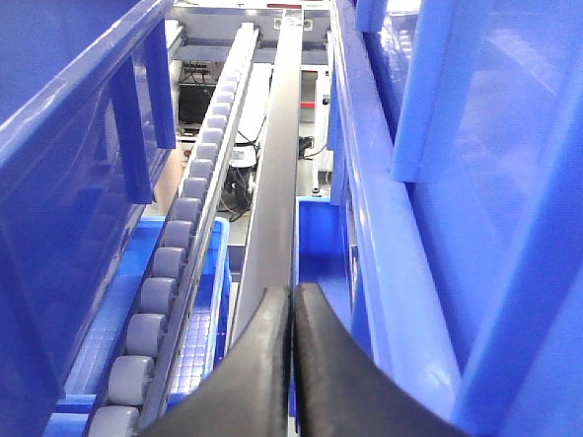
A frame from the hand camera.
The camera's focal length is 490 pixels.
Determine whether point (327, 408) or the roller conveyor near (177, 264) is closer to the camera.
point (327, 408)
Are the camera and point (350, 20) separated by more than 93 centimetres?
nope
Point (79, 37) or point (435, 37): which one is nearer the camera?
point (435, 37)
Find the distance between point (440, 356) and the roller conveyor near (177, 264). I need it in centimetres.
approximately 26.0 centimetres
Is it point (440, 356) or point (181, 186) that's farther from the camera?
point (181, 186)
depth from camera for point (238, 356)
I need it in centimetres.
approximately 8.5 centimetres
